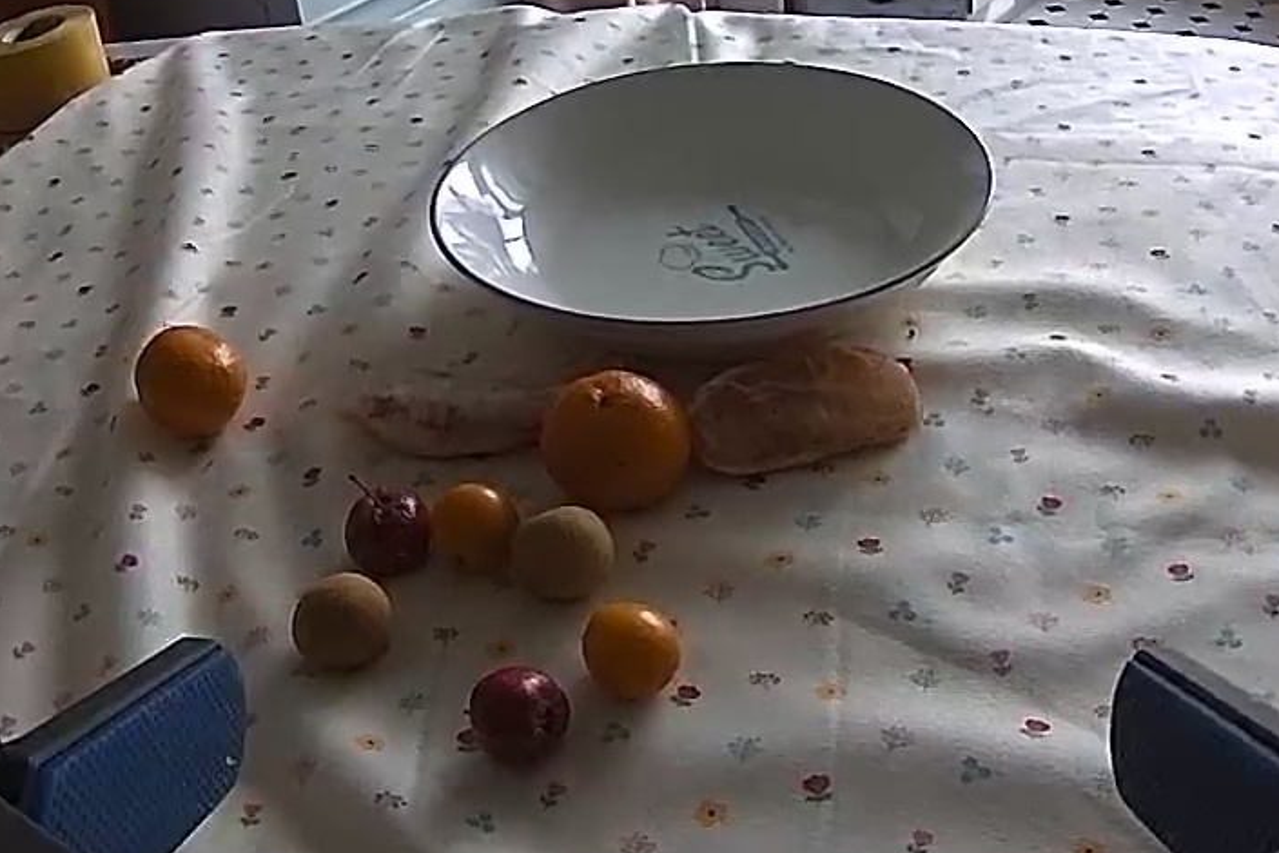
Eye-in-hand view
1. Is the width of the small orange seen at column 617, row 436 greater than 0.8 inches? True or false?
true
2. In the picture, is the yellow tape roll further left or further right than the white bowl seen at column 679, row 207?
left
3. Relative to the small orange seen at column 617, row 436, which way is the yellow tape roll in the photo: right or left?
left
4. From where the camera sits, is the yellow tape roll closer or farther than the small orange seen at column 617, row 436?
farther
5. Down or up in the picture: which way must the white bowl seen at column 679, row 207 go to end up at the small orange seen at column 617, row 436?
down
